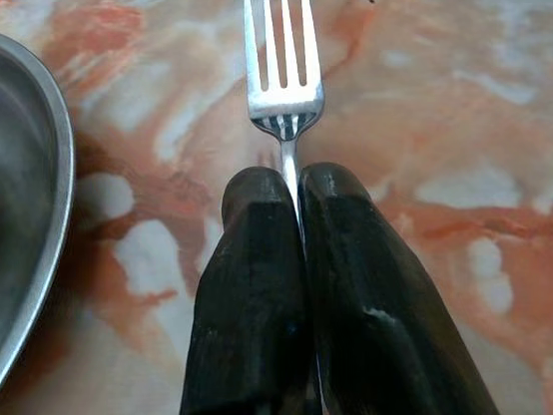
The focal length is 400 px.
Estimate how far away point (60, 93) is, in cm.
15.1
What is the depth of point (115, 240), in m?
0.146
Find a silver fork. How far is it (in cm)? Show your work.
Pixel: (280, 111)
Endpoints: (249, 106), (323, 98)
Size in the image = √((323 - 249)² + (106 - 98)²) = 74 px
Physical size ≈ 2.4 cm
Distance = focal length · physical size / size in the image = 400 · 2.4 / 74 = 13.0 cm
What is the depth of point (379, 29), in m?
0.190
